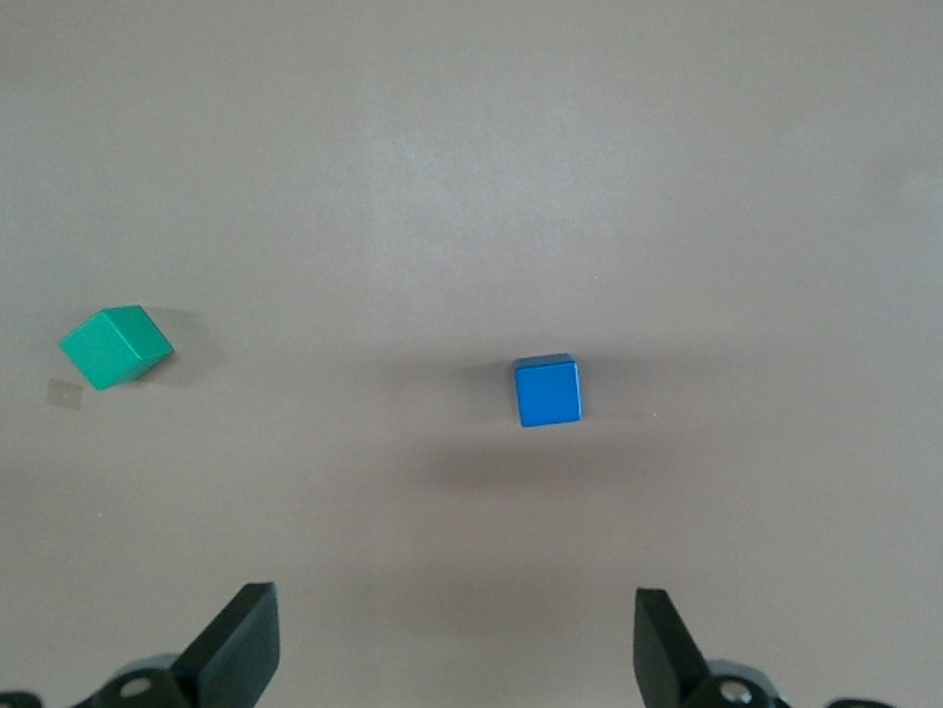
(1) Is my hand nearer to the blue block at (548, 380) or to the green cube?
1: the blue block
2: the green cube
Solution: 1
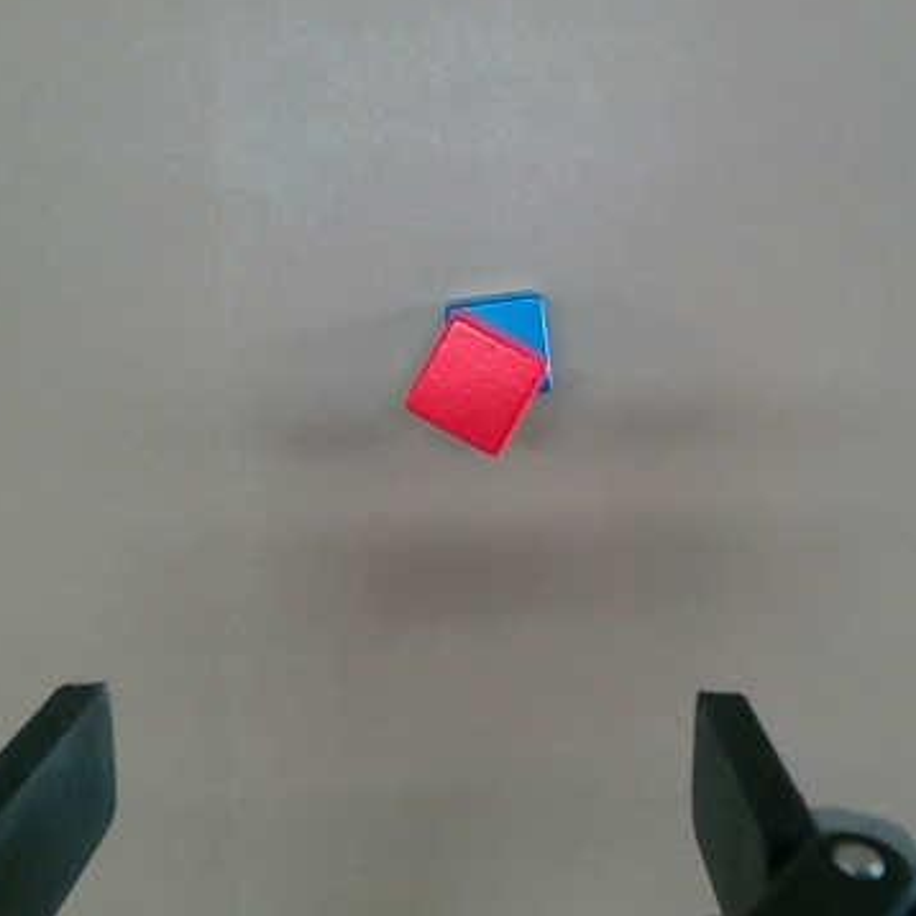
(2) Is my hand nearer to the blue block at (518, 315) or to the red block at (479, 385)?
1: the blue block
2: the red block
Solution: 2
